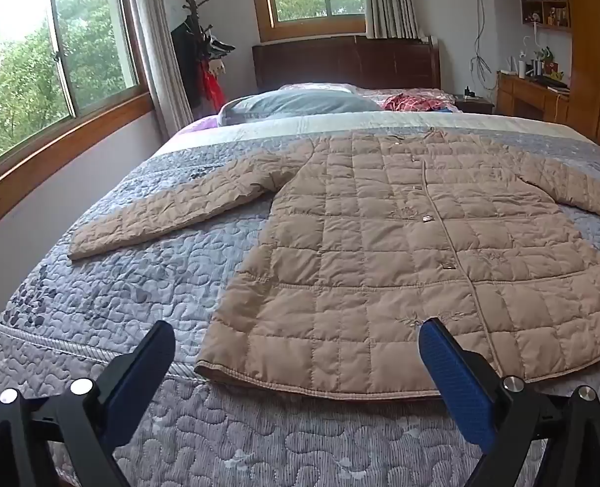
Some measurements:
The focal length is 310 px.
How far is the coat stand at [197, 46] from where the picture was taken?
1.966 meters

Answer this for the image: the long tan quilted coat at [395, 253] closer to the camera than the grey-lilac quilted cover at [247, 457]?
Nope

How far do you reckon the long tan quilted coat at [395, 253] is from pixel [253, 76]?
2.933 meters

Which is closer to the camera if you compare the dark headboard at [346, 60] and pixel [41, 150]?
Pixel [41, 150]

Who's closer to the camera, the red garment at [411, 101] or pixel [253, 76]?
The red garment at [411, 101]

